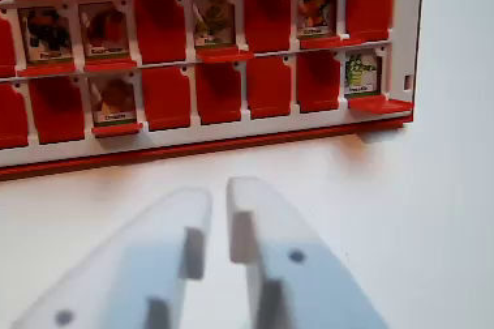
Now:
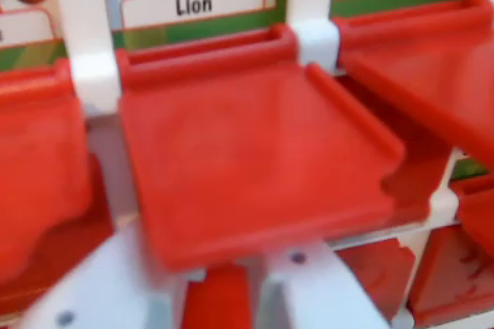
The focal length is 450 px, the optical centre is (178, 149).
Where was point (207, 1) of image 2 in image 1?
out of view
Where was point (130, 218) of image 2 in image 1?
[190, 33]
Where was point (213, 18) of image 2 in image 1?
out of view
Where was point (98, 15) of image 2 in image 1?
out of view
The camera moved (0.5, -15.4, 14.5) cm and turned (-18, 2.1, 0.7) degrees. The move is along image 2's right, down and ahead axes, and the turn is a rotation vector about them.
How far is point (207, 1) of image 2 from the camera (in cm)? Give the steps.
In image 1: out of view, so can't triangulate
Depth ≈ 6.5 cm
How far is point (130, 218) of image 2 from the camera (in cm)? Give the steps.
In image 1: (190, 33)
Lens distortion: small
Without the rotation = (190, 33) rotated by (18, -2.1, -0.7) degrees = (171, -137)
Shift in y = -137 − 218 = -355 px
Pixels from centre = -137 − 149 = -286 px
Depth = (focal length × move down − pixels from centre × move ahead) ÷ shift = (450 × (-15.4) − (-286) × 14.5) ÷ (-355) = (-6930 − (-4147)) ÷ (-355) = -2783 ÷ (-355) = 7.8 cm
